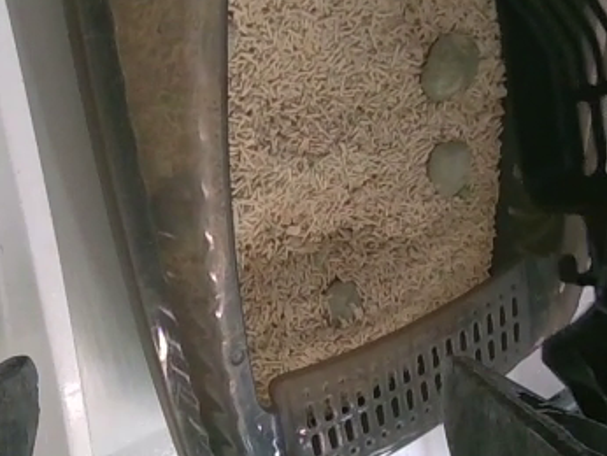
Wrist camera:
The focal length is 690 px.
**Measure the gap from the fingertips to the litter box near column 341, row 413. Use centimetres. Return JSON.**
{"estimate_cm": 18.2}

